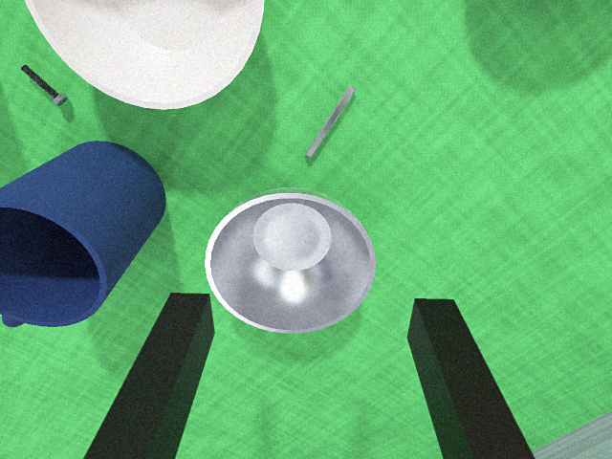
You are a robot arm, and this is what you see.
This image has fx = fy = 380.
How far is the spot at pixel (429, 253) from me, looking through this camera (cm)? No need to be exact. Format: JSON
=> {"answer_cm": 26}
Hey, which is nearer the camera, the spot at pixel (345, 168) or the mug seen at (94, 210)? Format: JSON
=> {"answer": "mug seen at (94, 210)"}
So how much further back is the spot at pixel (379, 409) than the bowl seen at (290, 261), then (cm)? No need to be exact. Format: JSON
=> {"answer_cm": 9}
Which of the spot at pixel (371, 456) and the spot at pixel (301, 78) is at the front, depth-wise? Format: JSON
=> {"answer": "spot at pixel (301, 78)"}
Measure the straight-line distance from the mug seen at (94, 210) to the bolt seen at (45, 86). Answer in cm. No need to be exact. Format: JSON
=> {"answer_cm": 9}
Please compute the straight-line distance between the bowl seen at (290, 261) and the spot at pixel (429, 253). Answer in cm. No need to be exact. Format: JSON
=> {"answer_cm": 10}
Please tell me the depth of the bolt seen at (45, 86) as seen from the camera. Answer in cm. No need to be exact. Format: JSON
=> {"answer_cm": 20}
